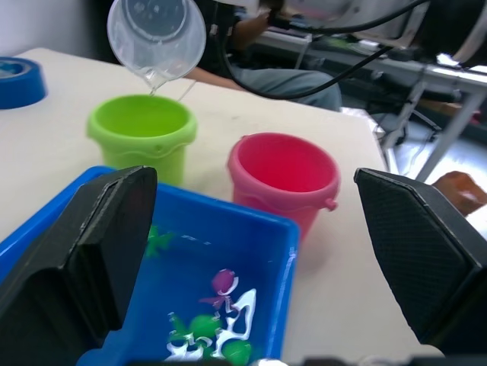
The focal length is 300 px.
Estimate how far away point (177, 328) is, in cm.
24.1
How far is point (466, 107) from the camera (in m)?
1.041
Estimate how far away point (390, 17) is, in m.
0.250
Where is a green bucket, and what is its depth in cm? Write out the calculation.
Pixel: (161, 137)
Edge pixels: (89, 117), (185, 146)
Apparent size = sqrt((185 - 89)^2 + (146 - 117)^2) = 100 px
Real size ≈ 10.4 cm
Depth = focal length * real size / apparent size = 300 * 10.4 / 100 = 31.2 cm
